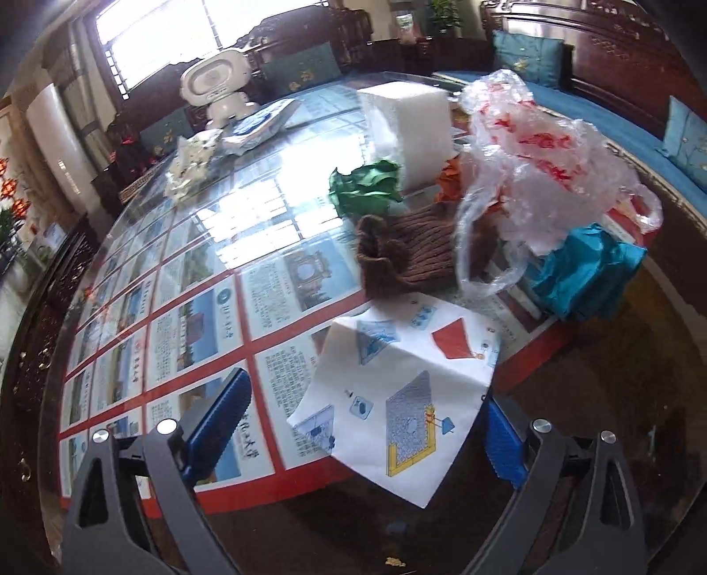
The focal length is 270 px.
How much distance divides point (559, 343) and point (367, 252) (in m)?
0.120

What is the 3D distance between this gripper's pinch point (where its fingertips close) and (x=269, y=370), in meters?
0.050

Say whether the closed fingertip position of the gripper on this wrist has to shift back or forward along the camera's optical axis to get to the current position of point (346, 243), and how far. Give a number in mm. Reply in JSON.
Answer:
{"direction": "forward", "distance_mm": 64}

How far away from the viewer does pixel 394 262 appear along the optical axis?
0.150m

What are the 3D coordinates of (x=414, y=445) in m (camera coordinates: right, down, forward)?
(0.024, 0.059, 0.094)

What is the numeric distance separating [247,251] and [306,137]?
27.3 cm

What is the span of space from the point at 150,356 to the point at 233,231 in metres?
0.143

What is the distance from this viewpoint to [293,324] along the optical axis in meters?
0.160

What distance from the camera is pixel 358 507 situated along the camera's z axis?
9.2 cm

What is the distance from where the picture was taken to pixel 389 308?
0.143 meters

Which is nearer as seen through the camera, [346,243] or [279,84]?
[346,243]

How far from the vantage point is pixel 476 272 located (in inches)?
5.89

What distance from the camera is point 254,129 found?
40.5cm

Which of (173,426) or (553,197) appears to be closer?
(173,426)

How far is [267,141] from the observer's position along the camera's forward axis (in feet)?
1.394

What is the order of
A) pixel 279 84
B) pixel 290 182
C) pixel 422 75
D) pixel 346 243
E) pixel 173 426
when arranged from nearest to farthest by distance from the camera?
pixel 173 426
pixel 346 243
pixel 290 182
pixel 422 75
pixel 279 84

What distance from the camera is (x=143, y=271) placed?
10.03 inches

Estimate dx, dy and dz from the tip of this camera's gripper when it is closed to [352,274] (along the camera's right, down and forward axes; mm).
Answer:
(-1, -49, 45)

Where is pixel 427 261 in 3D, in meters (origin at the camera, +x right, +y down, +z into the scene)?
(0.042, -0.020, 0.150)

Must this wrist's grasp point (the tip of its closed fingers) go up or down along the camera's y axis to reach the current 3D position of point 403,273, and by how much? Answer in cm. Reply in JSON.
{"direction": "up", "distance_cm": 4.7}

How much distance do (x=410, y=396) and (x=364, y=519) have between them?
0.060 meters

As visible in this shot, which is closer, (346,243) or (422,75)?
(346,243)

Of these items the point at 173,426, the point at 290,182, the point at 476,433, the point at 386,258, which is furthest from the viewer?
the point at 290,182

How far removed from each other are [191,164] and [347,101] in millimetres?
389

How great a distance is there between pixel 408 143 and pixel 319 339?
0.160 m

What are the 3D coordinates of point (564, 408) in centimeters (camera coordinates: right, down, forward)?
(10.2, 5.4, 9.4)

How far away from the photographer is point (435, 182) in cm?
22.0
